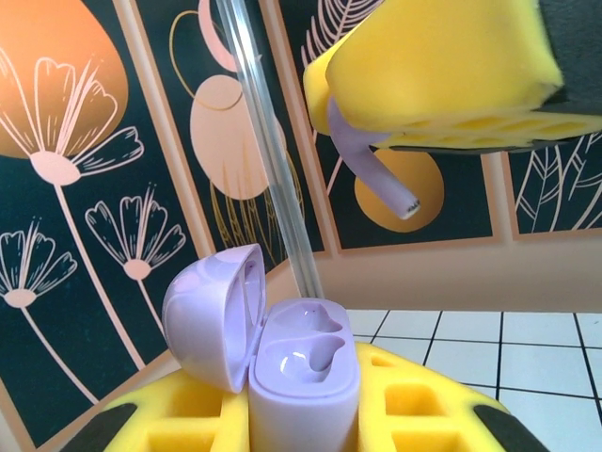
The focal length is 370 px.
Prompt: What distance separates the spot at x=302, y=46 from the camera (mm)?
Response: 731 millimetres

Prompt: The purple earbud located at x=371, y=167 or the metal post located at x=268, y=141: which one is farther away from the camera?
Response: the metal post

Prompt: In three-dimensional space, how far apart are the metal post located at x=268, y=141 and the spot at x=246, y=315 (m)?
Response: 0.767 metres

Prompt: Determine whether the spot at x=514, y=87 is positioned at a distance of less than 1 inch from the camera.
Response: no

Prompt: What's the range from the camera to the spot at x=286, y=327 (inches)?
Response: 3.3 inches

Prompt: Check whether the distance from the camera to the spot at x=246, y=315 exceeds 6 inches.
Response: no

